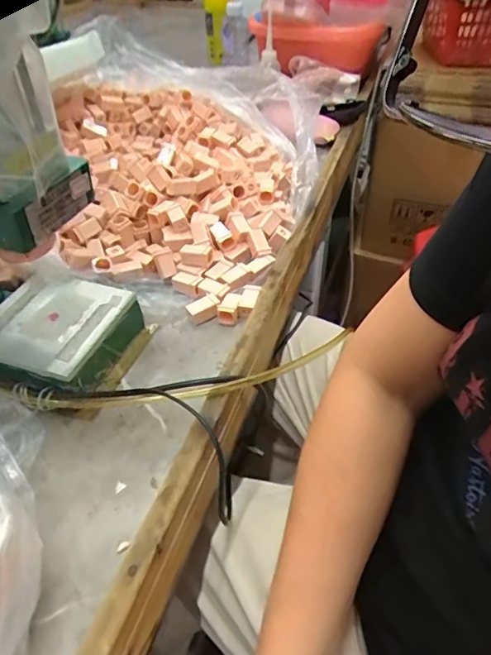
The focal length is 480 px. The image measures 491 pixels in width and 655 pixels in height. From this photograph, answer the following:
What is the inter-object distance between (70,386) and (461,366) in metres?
0.316

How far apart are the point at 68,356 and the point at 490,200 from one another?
352mm

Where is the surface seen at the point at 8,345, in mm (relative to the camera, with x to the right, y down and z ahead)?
(-216, 16, 442)

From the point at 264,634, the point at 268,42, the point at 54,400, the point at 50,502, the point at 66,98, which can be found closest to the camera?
the point at 264,634

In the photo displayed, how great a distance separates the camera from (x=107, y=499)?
37.7cm

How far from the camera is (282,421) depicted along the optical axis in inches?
24.69

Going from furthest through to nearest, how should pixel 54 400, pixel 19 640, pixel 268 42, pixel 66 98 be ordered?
pixel 268 42 → pixel 66 98 → pixel 54 400 → pixel 19 640

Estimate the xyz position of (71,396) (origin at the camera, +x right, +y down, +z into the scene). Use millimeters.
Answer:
(-154, 61, 426)

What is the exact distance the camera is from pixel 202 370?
18.90 inches

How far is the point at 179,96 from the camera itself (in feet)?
2.466

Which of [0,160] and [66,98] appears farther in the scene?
[66,98]

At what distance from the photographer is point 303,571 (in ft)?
1.049

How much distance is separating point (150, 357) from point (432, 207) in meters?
0.787

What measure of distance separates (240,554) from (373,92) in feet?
3.037

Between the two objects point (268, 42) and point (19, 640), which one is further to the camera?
point (268, 42)

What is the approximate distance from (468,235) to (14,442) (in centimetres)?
38.8

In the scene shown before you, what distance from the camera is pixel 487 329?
244 mm

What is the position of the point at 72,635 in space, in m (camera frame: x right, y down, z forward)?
(-0.112, 0.199, 0.312)

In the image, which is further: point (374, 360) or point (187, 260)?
point (187, 260)

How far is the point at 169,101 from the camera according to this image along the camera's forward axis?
0.787 meters

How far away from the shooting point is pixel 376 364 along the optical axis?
0.338m

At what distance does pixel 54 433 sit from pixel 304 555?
0.784 feet

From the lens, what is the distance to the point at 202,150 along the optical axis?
691mm
